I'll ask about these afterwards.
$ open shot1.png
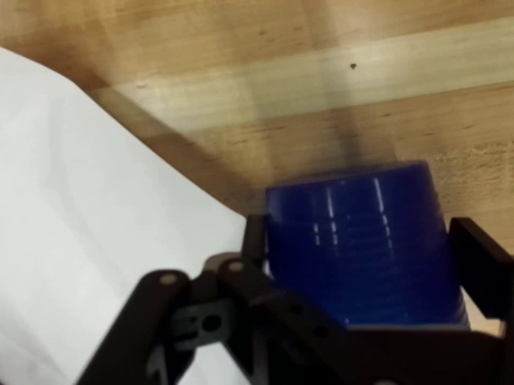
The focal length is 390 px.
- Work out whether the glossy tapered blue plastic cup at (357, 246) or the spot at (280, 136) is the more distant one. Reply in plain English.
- Of the glossy tapered blue plastic cup at (357, 246) and the spot at (280, 136), the one sitting further away is the spot at (280, 136).
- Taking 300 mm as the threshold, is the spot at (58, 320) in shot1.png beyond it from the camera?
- no
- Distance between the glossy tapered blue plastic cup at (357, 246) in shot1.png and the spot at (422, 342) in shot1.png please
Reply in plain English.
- The vector from the glossy tapered blue plastic cup at (357, 246) in shot1.png to the spot at (422, 342) in shot1.png has a length of 48 mm.
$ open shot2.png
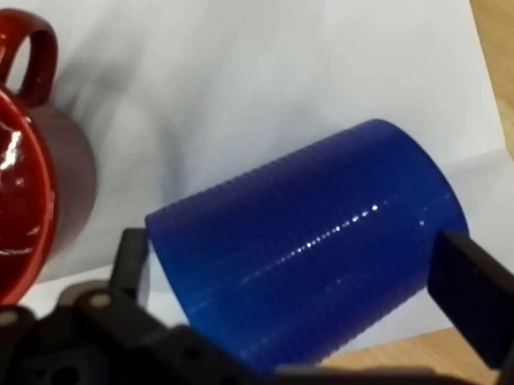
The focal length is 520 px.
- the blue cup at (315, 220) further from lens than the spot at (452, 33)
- no
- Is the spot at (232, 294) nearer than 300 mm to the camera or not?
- yes
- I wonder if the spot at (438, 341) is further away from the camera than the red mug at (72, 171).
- yes
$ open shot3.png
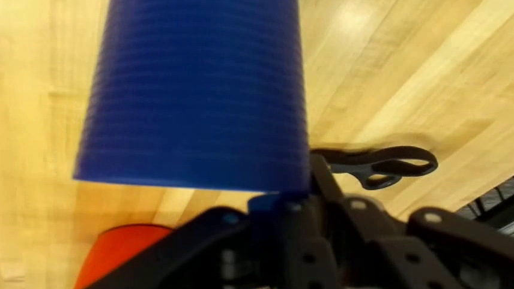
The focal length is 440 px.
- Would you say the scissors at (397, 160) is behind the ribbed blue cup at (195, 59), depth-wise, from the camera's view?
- yes
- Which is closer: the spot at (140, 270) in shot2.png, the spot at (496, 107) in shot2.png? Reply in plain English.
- Of the spot at (140, 270) in shot2.png and the spot at (496, 107) in shot2.png, the camera is closer to the spot at (140, 270) in shot2.png.
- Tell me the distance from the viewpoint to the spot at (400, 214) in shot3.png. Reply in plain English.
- The spot at (400, 214) in shot3.png sits 515 mm from the camera.
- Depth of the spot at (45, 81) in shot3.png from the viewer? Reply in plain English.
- The z-distance from the camera to the spot at (45, 81) in shot3.png is 272 mm.
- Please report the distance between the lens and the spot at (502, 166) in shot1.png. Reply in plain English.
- Along the camera's viewing axis, the spot at (502, 166) in shot1.png is 171 mm out.
